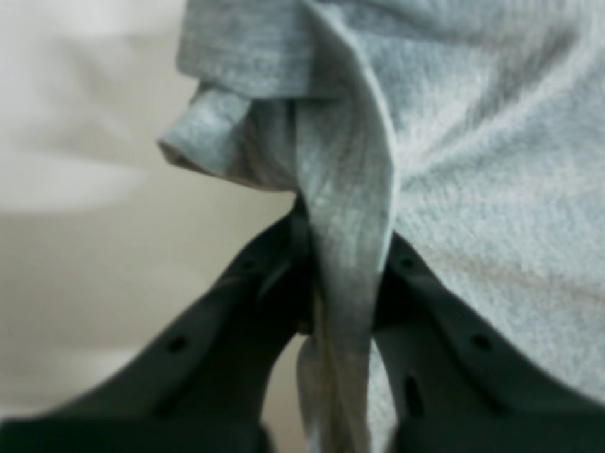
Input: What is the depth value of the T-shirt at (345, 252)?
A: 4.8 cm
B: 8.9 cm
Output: B
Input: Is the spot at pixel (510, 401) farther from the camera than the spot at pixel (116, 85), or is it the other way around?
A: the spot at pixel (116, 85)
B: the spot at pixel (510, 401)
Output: A
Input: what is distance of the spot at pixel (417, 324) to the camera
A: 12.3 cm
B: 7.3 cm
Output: B
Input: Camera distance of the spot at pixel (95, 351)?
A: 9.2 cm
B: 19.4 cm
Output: B
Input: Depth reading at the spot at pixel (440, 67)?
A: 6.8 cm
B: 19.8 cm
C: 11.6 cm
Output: C
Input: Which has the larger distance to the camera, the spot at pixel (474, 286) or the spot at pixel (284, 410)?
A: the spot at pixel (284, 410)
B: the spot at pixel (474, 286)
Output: A
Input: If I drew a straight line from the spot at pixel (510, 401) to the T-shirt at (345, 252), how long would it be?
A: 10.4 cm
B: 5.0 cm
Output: B
